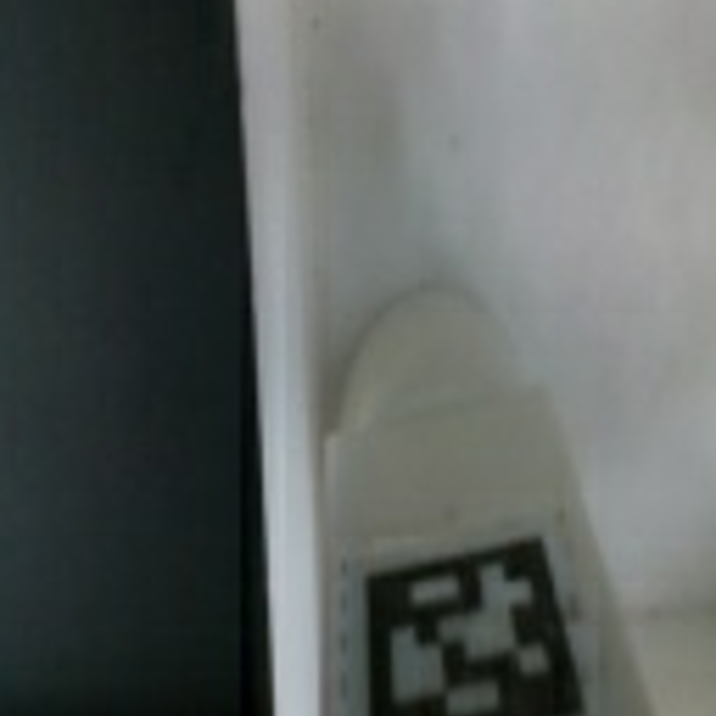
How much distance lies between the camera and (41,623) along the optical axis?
156 mm

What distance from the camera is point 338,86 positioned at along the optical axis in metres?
0.136

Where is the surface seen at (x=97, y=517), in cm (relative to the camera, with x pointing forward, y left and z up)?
(15.2, 4.4, -1.5)

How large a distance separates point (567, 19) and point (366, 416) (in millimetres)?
46

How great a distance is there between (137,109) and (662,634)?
0.101 meters

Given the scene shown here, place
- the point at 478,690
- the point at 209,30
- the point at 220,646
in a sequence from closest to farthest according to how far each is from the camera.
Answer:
the point at 478,690
the point at 209,30
the point at 220,646

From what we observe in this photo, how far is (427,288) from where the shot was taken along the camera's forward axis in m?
0.143

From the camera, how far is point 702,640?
152mm

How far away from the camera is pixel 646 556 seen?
0.153m

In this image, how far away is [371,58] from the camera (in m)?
0.136

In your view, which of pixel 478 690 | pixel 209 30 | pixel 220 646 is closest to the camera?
pixel 478 690

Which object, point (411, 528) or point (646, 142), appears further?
point (646, 142)

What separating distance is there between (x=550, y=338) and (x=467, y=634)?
0.200 ft

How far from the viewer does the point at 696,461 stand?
150 millimetres

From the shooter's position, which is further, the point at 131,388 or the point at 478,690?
the point at 131,388

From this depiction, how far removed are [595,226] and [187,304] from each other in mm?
66

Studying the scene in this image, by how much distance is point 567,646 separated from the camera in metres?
0.087

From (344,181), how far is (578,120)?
0.037 metres

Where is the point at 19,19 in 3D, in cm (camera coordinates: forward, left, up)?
(13.6, 5.1, 2.8)

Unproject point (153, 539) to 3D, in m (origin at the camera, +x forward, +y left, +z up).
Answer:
(0.153, 0.035, -0.018)

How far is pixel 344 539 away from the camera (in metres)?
0.105

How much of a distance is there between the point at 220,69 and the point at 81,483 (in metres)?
0.047

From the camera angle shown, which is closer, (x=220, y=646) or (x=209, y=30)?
(x=209, y=30)
